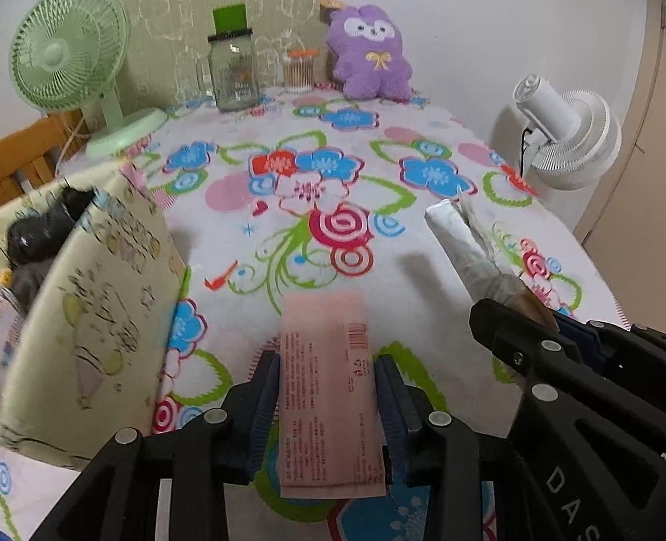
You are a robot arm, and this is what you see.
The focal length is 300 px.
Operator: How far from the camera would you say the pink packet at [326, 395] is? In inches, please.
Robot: 4.4 inches
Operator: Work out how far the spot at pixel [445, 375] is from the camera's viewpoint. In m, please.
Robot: 0.157 meters
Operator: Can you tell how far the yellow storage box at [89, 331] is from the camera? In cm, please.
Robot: 9.3 centimeters
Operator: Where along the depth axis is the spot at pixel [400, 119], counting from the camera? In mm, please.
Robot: 393 millimeters
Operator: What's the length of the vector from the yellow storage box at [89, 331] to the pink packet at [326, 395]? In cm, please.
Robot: 10.1 centimeters
